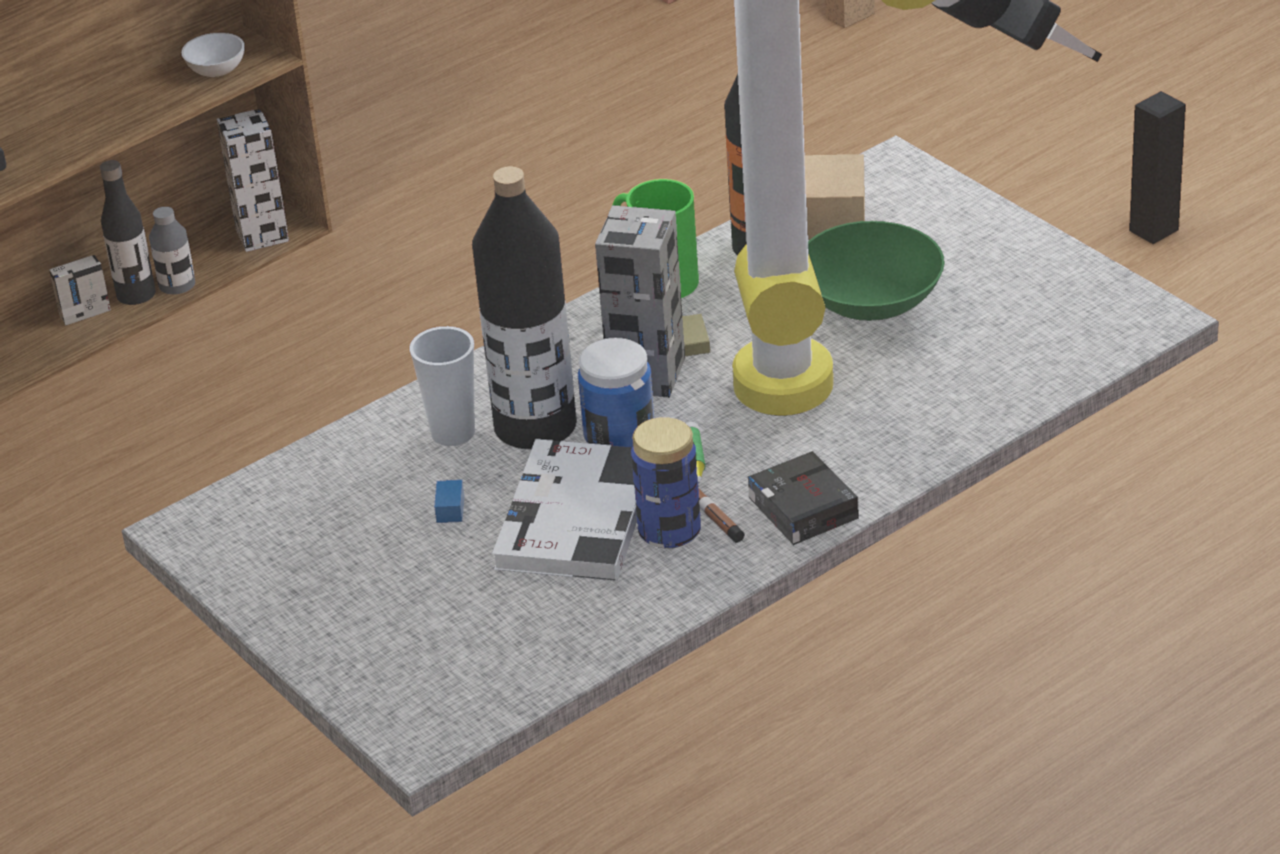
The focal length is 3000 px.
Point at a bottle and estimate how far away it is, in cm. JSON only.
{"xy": [523, 318], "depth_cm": 301.4}
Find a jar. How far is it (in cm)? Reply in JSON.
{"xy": [666, 483], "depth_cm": 291.9}
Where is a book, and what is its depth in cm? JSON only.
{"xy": [570, 512], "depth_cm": 299.8}
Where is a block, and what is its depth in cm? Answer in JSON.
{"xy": [449, 501], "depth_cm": 302.4}
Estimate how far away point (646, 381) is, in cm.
306.2
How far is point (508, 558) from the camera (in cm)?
295.8
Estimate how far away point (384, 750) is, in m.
2.777
